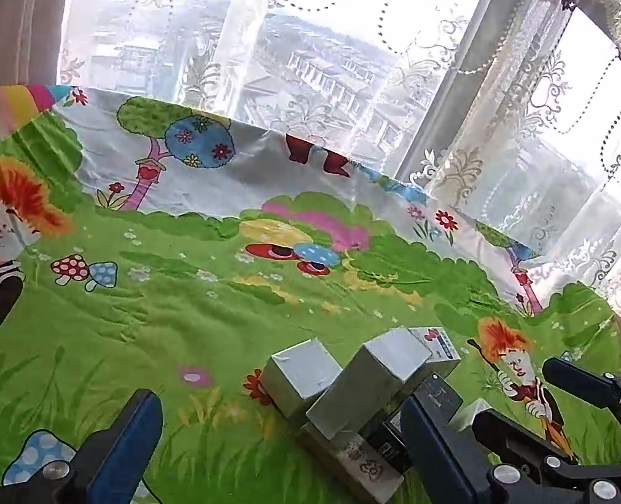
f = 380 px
Say the depth of the silver box seen at (373, 384). Around 211 millimeters.
does the spot at (322, 150) exceed 300 millimeters in distance from the camera Yes.
Which sits further from the lens, the spot at (156, 489) or the spot at (198, 110)? The spot at (198, 110), by depth.
The spot at (217, 46) is how far from the camera? Maybe 477 millimeters.
Tell me if the spot at (370, 16) is nearer to the camera than 990 millimeters. Yes.
What's the as-the-crow-flies distance from the spot at (370, 16) to the silver box seen at (373, 384)? 491 millimeters
What's the depth of the spot at (342, 256) in this frame? I'd estimate 463 millimeters.
